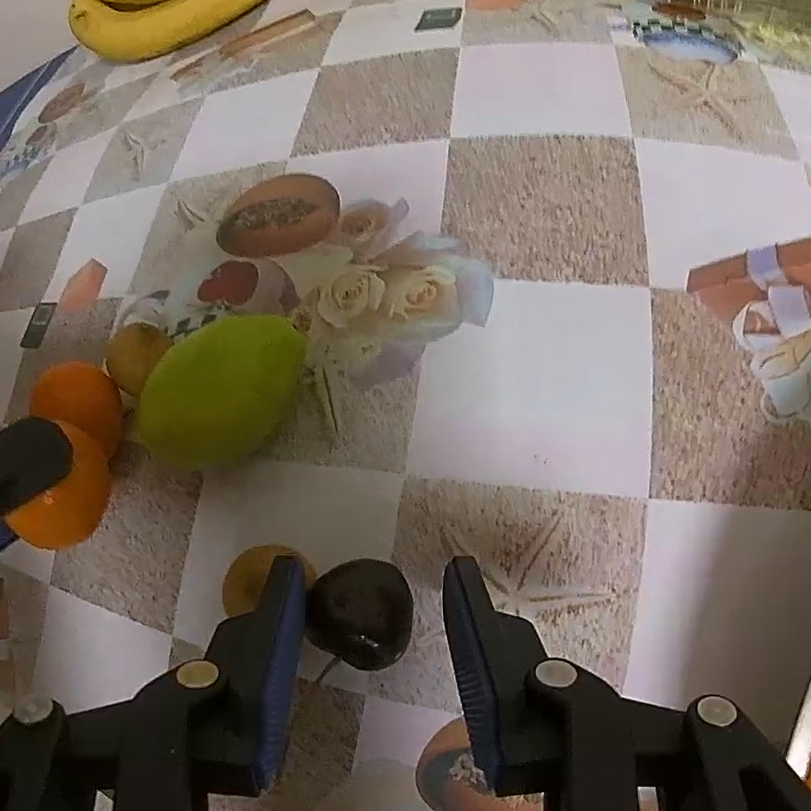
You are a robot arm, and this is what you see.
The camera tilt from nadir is 25°.
